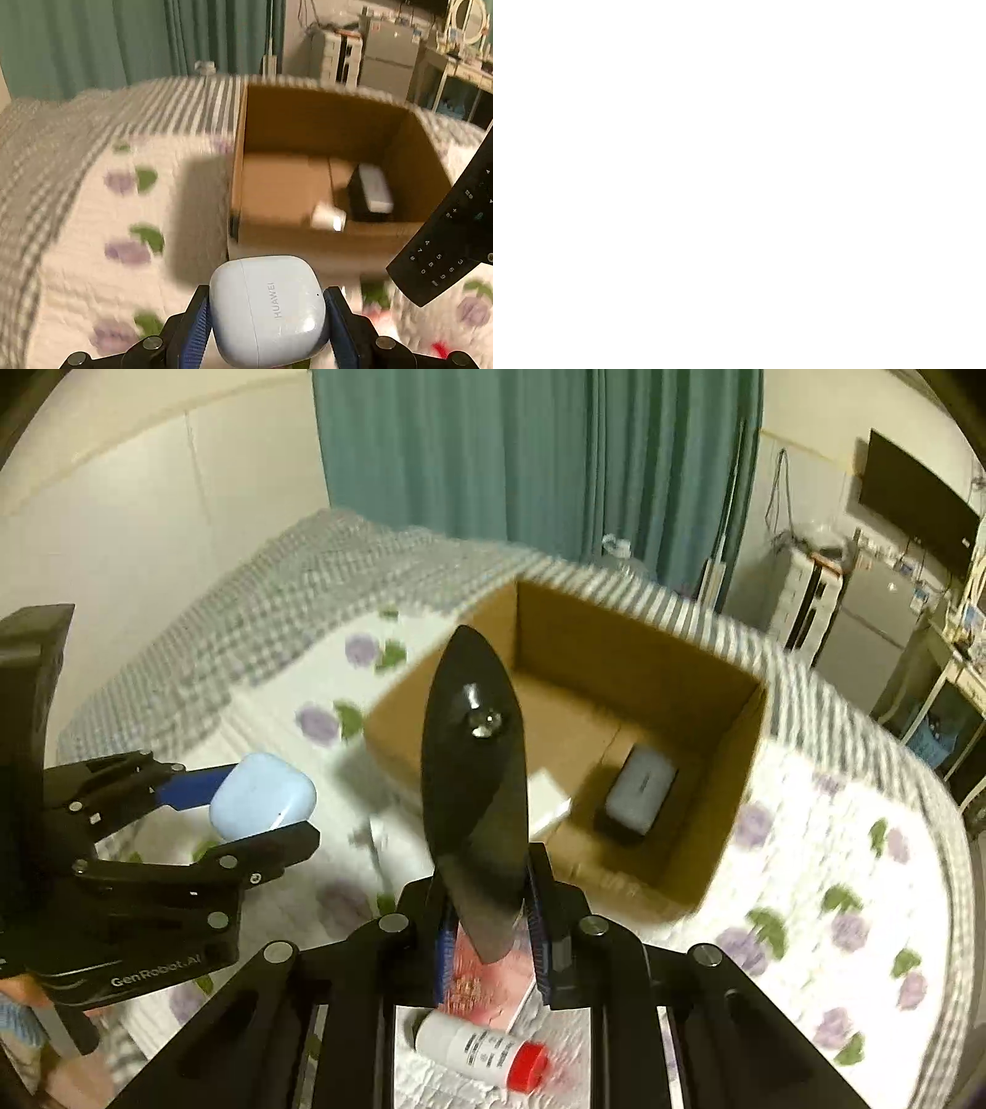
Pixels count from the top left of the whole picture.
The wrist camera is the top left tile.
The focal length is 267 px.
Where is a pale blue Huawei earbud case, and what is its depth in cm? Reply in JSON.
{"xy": [267, 311], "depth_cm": 9.7}
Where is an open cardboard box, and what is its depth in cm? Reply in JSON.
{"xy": [308, 119], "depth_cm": 31.2}
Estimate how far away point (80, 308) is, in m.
0.183
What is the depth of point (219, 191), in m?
0.321
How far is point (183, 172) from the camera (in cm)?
32.9
